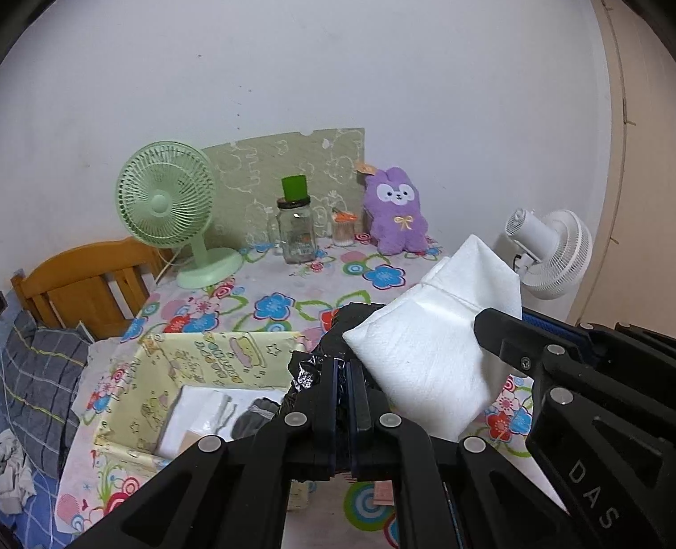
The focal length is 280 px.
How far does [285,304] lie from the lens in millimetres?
477

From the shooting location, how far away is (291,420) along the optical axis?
76 millimetres

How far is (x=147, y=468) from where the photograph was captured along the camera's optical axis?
0.456 feet

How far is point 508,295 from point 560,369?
0.207 feet

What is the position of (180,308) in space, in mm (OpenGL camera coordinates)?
(-318, -64, -487)

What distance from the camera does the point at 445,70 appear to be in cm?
53.8

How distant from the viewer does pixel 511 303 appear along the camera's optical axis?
0.115 meters

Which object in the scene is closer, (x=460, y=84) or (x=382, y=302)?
(x=382, y=302)

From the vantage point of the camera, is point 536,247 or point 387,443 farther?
point 536,247

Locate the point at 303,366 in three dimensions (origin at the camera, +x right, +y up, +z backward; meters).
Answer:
(-0.016, -0.042, -0.121)

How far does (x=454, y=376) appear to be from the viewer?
0.111 meters

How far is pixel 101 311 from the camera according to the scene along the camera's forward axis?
0.700 m

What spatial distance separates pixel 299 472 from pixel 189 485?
1.27 inches

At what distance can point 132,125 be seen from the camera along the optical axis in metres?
0.493

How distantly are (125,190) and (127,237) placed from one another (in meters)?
0.325

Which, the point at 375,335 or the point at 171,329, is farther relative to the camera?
the point at 171,329

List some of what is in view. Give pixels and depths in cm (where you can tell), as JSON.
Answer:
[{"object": "bedding", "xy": [41, 385]}, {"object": "black bag", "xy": [335, 340], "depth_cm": 13.2}, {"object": "yellow storage box", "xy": [201, 362], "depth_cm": 27.9}]

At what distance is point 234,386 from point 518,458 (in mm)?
343
